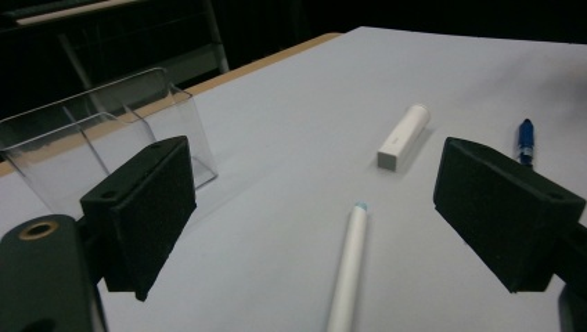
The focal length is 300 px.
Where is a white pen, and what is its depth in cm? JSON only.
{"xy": [350, 263], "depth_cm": 18.8}
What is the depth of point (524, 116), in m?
0.315
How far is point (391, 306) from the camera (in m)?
0.171
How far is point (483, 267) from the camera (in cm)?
18.4
